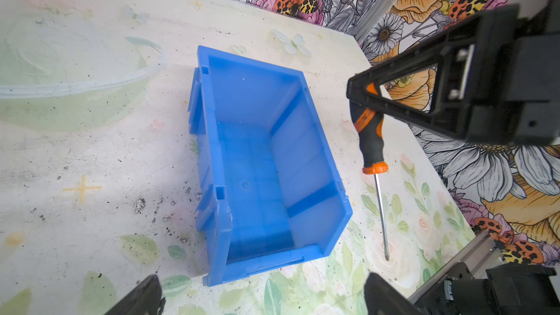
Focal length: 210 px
<question>What lateral and vertical jog brings the TCP onto the line toward the screwdriver (cm)?</question>
<answer>right by 8.6 cm, up by 4.6 cm</answer>
